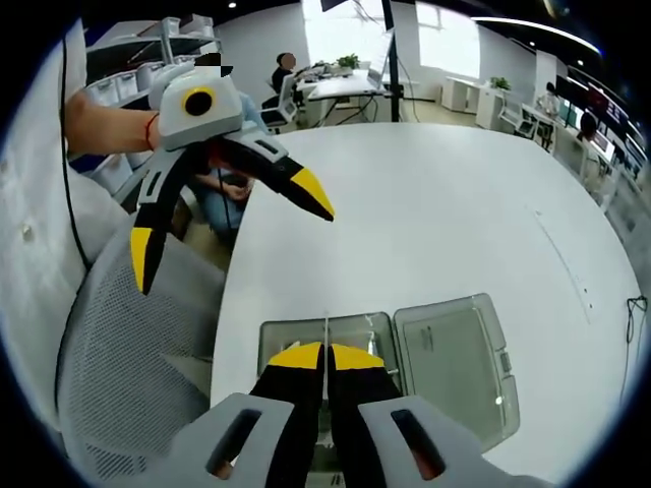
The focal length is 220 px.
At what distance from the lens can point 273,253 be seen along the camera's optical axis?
0.292 metres

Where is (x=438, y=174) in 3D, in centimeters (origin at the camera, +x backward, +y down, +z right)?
(-37.6, -15.1, 22.8)

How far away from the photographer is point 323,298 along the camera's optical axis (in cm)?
23.9

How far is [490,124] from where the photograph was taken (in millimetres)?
2172

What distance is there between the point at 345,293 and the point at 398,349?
99 mm

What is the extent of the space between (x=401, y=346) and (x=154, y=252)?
21.1 centimetres

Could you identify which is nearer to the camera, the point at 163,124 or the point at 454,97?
the point at 163,124

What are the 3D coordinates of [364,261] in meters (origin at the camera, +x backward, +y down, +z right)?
(-0.265, 0.016, 0.047)

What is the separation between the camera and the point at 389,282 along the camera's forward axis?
0.242 metres

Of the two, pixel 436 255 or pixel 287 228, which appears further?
pixel 287 228

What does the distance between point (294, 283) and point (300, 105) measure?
2.900 m

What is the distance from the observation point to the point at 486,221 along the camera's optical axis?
28.3cm

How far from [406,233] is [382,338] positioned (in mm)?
157

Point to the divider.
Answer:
(326, 333)

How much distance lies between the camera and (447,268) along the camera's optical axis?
241 millimetres

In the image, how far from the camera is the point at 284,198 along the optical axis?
0.374 metres

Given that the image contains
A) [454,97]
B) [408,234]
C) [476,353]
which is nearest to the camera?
[476,353]

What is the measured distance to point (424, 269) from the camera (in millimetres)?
245
